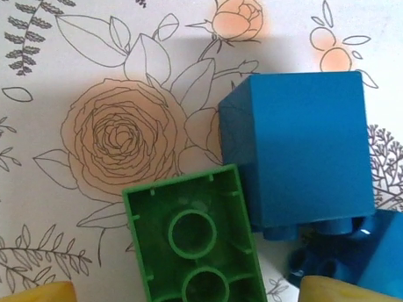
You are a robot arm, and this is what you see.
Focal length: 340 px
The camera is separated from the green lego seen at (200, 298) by 4 inches.
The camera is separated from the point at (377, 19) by 5 inches.
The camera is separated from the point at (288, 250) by 5 inches.
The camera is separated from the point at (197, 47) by 5 inches.
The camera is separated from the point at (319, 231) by 4 inches.
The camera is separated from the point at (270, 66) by 5 inches.
